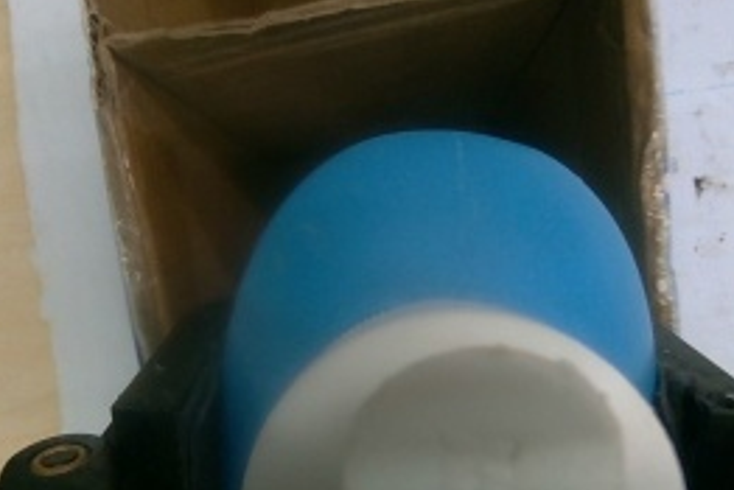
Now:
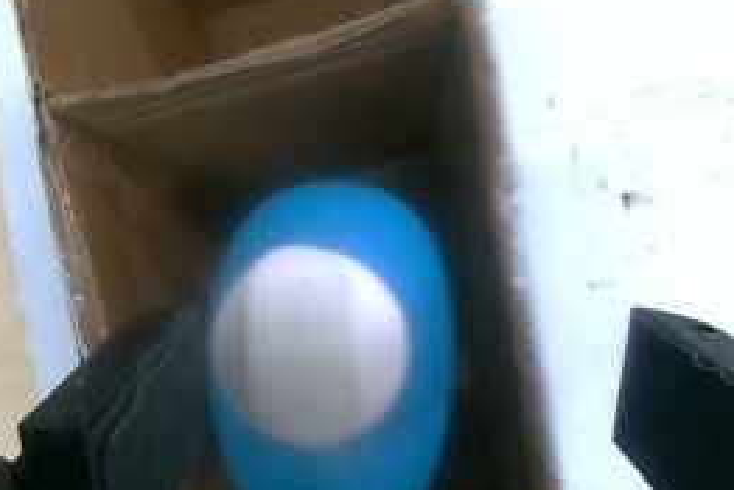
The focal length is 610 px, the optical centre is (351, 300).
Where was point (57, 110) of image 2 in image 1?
[118, 50]
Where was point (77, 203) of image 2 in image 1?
[136, 164]
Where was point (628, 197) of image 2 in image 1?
[701, 182]
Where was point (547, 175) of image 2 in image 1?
hidden
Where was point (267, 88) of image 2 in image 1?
[360, 37]
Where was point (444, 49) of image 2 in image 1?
[568, 1]
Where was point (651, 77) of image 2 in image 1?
out of view
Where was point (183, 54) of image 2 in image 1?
out of view
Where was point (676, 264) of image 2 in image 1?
out of view
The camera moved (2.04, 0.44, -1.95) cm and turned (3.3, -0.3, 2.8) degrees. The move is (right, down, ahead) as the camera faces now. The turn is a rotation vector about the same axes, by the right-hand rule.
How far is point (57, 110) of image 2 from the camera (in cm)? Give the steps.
In image 1: (118, 50)
Lens distortion: small
Without the rotation = (118, 50) rotated by (-3.3, 0.3, -2.8) degrees = (116, 102)
Parallax in x = 116 - 57 = 59 px
Pixels from centre = 116 - 351 = -235 px
Depth = (focal length * move right - pixels from centre * move ahead) / parallax = (610 * 2.04 - (-235) * (-1.95)) / 59 = (1244.4 - 458.25) / 59 = 786.15 / 59 = 13.3 cm
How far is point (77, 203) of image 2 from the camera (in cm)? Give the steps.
In image 1: (136, 164)
Lens distortion: small
Without the rotation = (136, 164) rotated by (-3.3, 0.3, -2.8) degrees = (136, 211)
Parallax in x = 136 - 77 = 59 px
Pixels from centre = 136 - 351 = -215 px
Depth = (focal length * move right - pixels from centre * move ahead) / parallax = (610 * 2.04 - (-215) * (-1.95)) / 59 = (1244.4 - 419.25) / 59 = 825.15 / 59 = 14.0 cm
